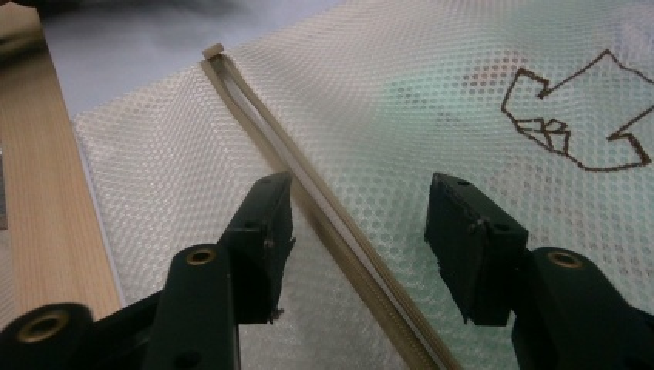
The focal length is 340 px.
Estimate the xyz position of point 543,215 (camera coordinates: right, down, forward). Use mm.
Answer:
(86, 12, 132)

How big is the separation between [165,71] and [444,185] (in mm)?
189

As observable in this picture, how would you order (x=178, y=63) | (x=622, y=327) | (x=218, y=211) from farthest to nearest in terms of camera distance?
1. (x=178, y=63)
2. (x=218, y=211)
3. (x=622, y=327)

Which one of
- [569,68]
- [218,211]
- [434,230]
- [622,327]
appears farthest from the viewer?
[569,68]

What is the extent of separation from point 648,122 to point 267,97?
0.543ft

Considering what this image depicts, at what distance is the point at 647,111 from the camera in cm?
13.8

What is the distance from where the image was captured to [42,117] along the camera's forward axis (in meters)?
0.218

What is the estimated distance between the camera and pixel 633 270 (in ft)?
0.383

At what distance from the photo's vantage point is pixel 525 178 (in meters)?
0.140

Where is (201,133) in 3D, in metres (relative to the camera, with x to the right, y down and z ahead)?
(-0.061, -0.025, 0.163)

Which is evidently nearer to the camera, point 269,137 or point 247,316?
point 247,316

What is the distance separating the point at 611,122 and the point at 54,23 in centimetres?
34.7

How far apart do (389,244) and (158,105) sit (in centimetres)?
14.9

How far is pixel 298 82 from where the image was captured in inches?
7.09

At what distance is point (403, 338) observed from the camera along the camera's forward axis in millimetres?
93

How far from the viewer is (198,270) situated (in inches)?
2.56

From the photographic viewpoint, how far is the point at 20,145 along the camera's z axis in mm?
206

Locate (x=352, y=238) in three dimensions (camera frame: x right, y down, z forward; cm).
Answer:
(0.9, 1.9, 11.8)

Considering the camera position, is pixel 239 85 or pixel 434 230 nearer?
pixel 434 230

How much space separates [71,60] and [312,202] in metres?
0.206

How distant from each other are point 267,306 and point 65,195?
17.2 centimetres

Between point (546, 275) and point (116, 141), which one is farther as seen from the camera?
point (116, 141)

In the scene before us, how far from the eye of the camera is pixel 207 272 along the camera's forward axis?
0.213 ft
